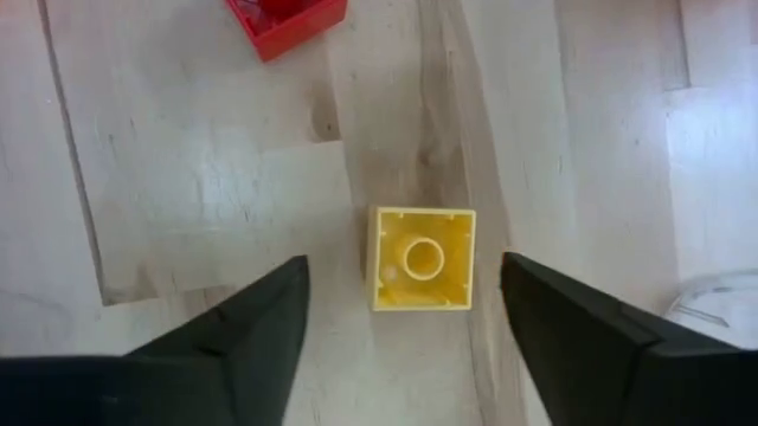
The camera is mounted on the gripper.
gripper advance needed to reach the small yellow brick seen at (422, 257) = 2.0 centimeters
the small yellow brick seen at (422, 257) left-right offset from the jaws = 0.5 centimeters to the right
